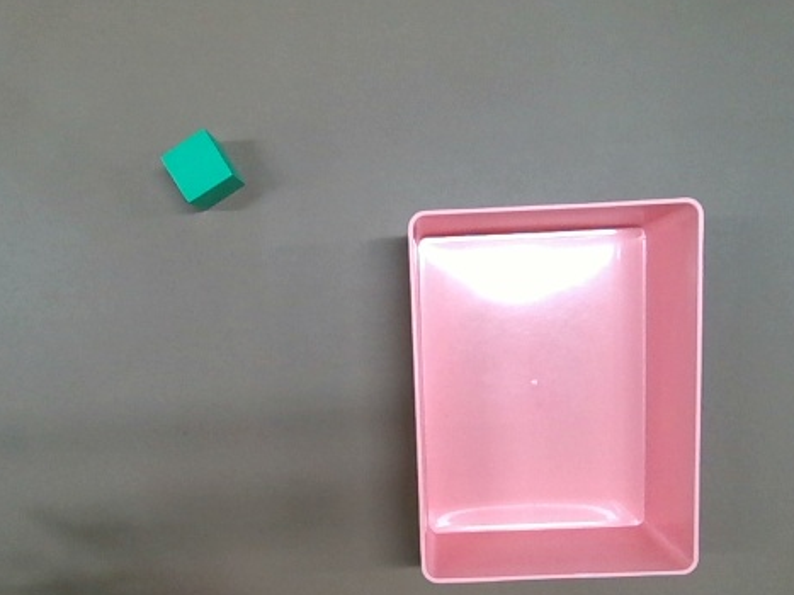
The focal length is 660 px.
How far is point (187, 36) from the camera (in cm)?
62.4
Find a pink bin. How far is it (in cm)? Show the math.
Position in the image: (558, 315)
Edge pixels: (417, 396), (699, 385)
Span in pixels = sqrt((699 - 417)**2 + (396 - 385)**2) = 282 px
Physical span ~ 25.6 cm
Depth = focal length * physical span / span in pixels = 660 * 25.6 / 282 = 59.9 cm
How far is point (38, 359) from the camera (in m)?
0.67
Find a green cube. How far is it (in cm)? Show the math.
Position in the image: (198, 165)
Edge pixels: (183, 142), (221, 199)
Span in pixels = sqrt((221 - 183)**2 + (199 - 142)**2) = 69 px
Physical span ~ 6.0 cm
Depth = focal length * physical span / span in pixels = 660 * 6.0 / 69 = 57.4 cm
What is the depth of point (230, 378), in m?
0.67
